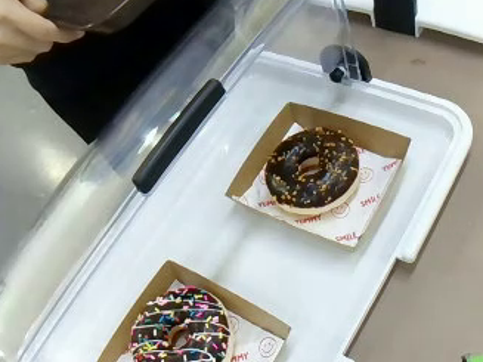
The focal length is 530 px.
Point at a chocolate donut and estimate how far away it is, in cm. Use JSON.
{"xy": [312, 170], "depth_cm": 51.1}
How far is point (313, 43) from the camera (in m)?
0.543
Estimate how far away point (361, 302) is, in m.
0.458
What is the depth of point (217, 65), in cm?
38.9
